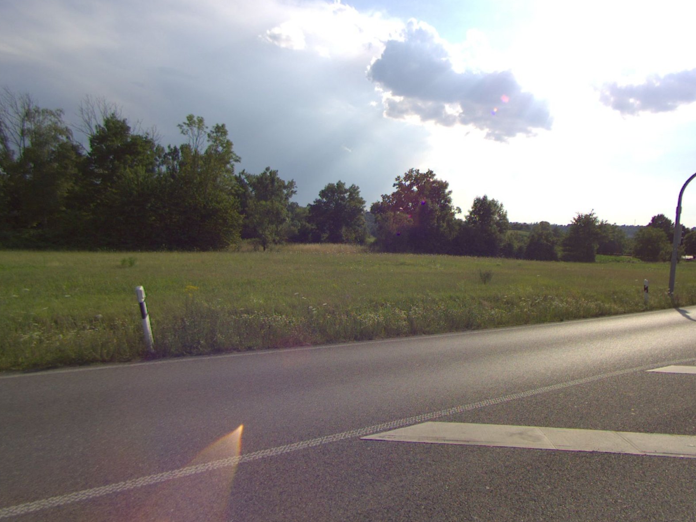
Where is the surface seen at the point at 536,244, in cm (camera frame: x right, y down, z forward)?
(3145, -271, 7062)

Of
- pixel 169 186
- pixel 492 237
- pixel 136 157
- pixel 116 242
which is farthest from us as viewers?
pixel 492 237

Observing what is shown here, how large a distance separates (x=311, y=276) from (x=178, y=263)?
17.7 ft

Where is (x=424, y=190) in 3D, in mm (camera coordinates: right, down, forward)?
(12350, -11001, 69405)

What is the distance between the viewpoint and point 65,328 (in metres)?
6.96

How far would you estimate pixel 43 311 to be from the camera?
765 centimetres

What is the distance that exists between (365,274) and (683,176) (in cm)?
1447

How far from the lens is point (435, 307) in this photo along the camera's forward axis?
10627 millimetres

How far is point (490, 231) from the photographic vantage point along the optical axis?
222ft

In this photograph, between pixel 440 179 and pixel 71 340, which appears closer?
pixel 71 340

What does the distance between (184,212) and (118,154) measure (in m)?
8.50

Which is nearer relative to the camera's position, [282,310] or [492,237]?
[282,310]

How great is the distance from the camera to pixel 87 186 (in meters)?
44.8

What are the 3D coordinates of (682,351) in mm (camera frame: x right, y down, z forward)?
(5884, 1525, 7319)

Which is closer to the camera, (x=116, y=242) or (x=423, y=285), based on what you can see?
(x=423, y=285)

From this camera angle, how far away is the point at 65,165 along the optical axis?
53.4 meters

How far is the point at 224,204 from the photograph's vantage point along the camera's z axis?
146 ft

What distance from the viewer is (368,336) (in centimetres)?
863

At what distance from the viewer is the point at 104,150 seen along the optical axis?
43285 mm

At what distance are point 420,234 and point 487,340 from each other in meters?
53.6

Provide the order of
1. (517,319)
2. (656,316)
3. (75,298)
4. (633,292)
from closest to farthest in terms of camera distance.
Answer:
(75,298), (517,319), (656,316), (633,292)

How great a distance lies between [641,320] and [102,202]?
47196mm

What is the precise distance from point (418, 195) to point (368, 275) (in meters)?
55.3
